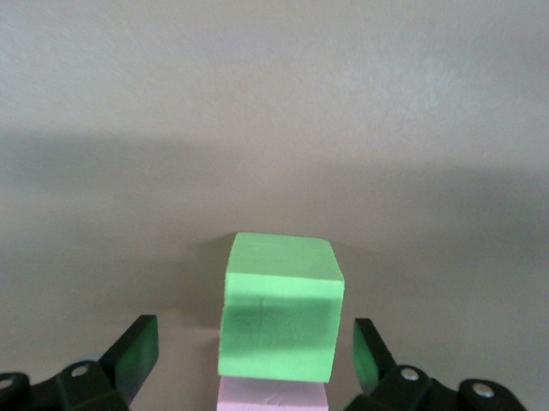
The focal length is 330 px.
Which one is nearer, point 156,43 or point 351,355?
point 156,43

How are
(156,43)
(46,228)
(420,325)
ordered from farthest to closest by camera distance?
(420,325)
(46,228)
(156,43)

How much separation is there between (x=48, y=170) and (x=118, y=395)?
159mm

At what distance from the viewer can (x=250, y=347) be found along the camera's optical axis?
6.07 inches

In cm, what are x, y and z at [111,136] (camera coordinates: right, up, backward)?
(-9.7, 4.2, -19.3)

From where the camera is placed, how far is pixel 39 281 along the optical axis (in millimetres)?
213

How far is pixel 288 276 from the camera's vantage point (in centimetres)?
14.9

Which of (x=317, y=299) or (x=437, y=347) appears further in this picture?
(x=437, y=347)

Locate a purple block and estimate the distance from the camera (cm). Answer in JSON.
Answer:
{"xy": [271, 397], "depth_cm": 16.5}

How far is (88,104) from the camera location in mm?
188

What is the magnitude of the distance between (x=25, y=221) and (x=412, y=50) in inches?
9.95

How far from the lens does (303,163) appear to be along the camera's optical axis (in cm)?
20.2

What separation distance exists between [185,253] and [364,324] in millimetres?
121

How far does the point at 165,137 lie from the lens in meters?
0.194

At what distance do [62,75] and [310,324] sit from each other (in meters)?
0.188

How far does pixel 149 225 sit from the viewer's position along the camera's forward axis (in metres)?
0.207

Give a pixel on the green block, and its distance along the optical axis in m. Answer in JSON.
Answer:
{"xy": [282, 310], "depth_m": 0.151}

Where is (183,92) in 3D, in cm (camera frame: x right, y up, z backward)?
(-5.4, 6.7, -18.8)

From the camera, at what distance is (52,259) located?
210 mm
